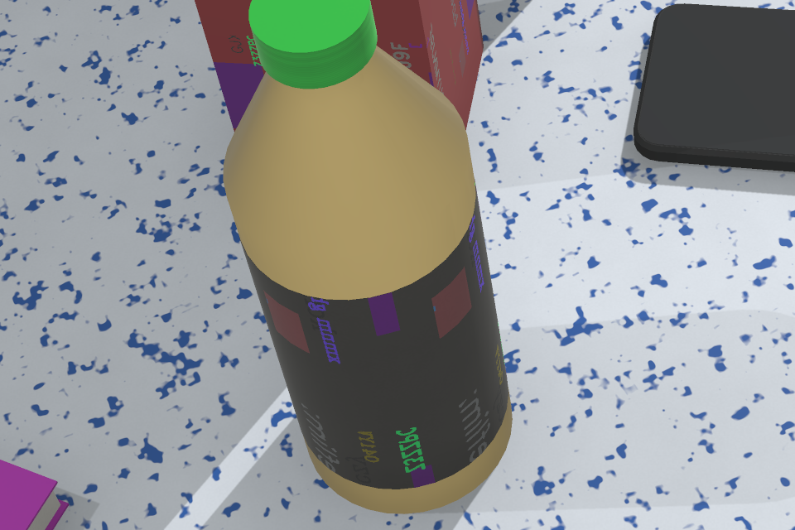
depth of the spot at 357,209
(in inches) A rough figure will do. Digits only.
20

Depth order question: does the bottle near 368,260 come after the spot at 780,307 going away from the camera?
No.

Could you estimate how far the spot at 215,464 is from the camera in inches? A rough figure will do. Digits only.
25

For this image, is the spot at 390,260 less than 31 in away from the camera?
Yes.

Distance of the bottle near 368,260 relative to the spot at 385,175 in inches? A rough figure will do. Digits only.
1

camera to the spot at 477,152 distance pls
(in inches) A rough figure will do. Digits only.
28

